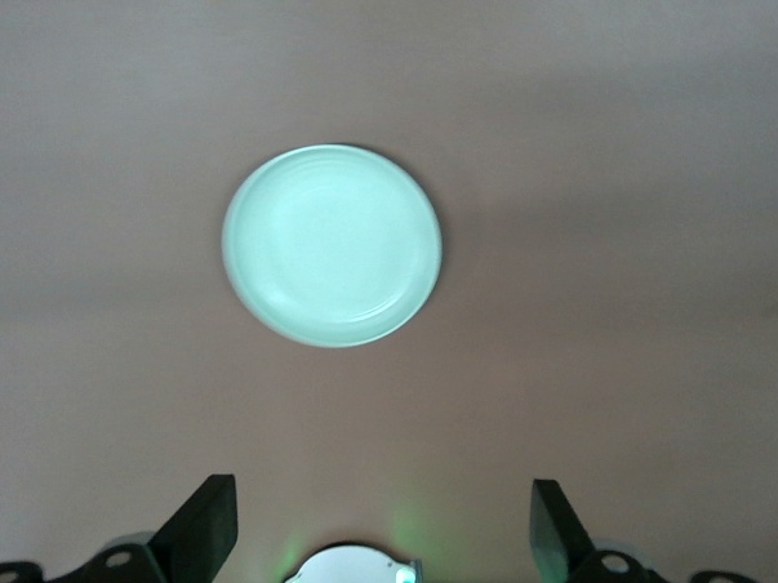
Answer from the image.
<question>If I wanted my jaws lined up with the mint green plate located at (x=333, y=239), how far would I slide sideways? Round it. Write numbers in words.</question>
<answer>left three inches</answer>
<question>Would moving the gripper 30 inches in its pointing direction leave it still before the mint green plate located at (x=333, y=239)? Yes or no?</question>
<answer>no</answer>
